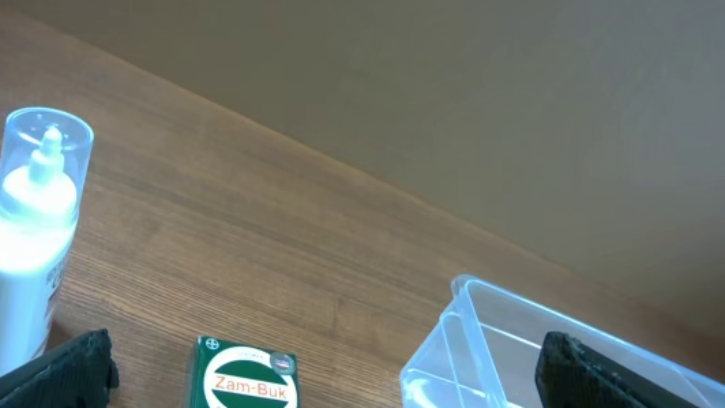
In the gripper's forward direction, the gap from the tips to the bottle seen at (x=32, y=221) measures 6.7 centimetres.
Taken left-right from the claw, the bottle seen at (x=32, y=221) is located 10.7 centimetres left.
